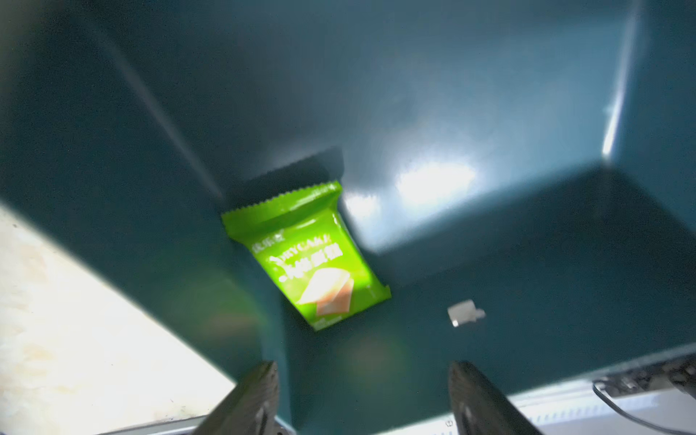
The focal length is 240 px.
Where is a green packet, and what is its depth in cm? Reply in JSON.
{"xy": [291, 230], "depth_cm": 12.1}
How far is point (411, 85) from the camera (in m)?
0.106
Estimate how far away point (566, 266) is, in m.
0.127
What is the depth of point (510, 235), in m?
0.146
